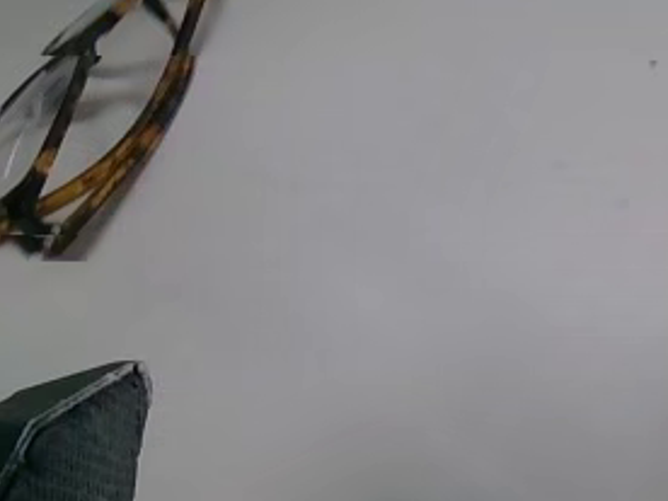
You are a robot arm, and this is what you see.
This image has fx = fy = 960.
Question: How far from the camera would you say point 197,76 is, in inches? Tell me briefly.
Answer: Approximately 11.1 inches.

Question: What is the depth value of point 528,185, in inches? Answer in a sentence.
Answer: I'd say 9.3 inches.

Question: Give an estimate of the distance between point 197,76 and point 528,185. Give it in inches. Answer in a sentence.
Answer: I'd say 4.1 inches.

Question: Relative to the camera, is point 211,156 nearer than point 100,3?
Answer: Yes.

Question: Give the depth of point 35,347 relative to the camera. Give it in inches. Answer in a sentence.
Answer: It's roughly 8.3 inches from the lens.

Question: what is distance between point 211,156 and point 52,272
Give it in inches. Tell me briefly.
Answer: Best guess: 2.1 inches.

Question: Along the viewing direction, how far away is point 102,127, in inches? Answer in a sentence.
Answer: The camera is 10.6 inches from point 102,127.

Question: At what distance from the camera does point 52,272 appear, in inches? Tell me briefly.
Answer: About 9.0 inches from the camera.

